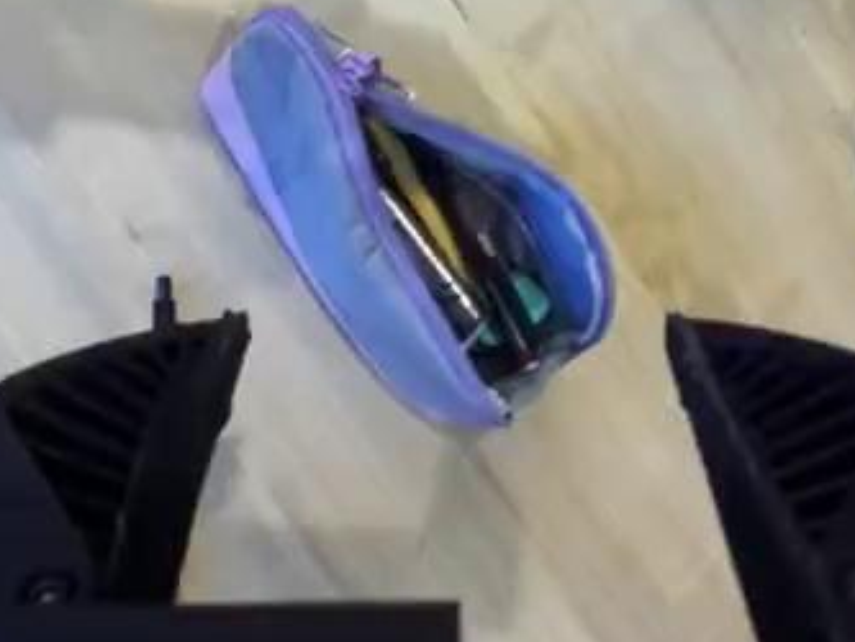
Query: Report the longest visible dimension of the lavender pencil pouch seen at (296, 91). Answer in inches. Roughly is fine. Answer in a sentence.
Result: The longest measurement of the lavender pencil pouch seen at (296, 91) is around 8 in.
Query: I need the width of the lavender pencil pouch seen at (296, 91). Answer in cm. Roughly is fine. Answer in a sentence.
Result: The real-world width of the lavender pencil pouch seen at (296, 91) is close to 10 cm.
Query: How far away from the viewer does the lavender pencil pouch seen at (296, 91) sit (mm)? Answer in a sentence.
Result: From the viewpoint of this photo, the lavender pencil pouch seen at (296, 91) is 401 mm away.
